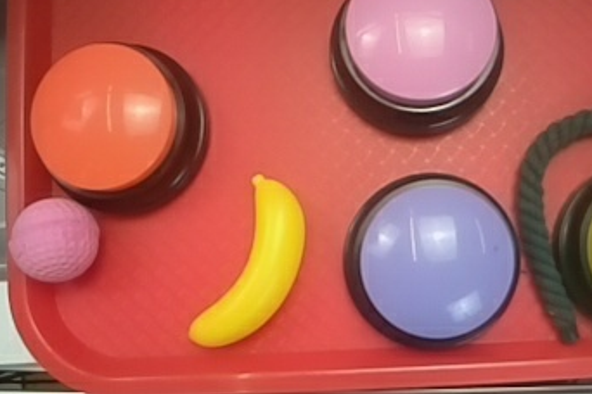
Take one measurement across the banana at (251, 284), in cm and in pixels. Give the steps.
True span ≈ 8.6 cm
Endpoints: (225, 346), (291, 191)
Span in the image = √((291 − 225)² + (346 − 191)²) = 168 px
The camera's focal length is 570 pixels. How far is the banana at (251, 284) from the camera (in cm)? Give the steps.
Depth = focal length × true span / span in the image = 570 × 8.6 / 168 = 29.2 cm
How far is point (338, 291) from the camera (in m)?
0.30
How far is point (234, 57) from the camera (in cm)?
31.1
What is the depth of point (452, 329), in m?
0.27
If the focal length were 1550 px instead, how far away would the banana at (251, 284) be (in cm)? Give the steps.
Depth = focal length × true span / span in the image = 1550 × 8.6 / 168 = 79.3 cm
